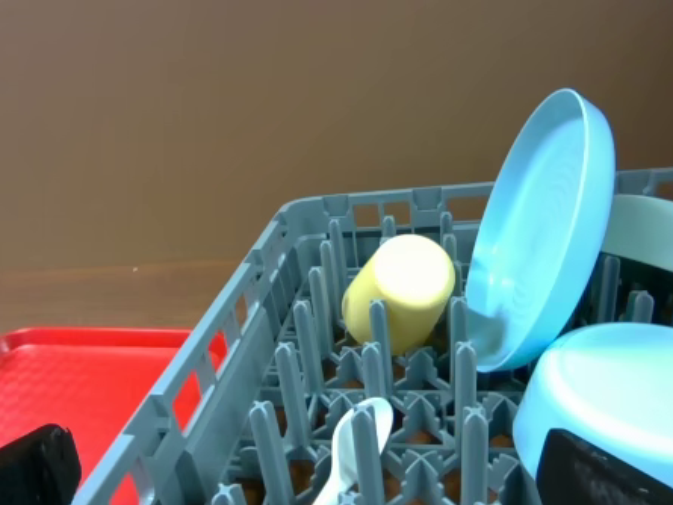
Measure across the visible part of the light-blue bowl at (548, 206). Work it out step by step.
True size ≈ 15.6 cm
Edges: (496, 369), (585, 99)
Size in pixels = √((585 − 496)² + (369 − 99)²) = 284 px
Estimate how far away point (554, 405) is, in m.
0.229
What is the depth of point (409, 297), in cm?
32.6
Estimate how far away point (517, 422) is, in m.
0.262
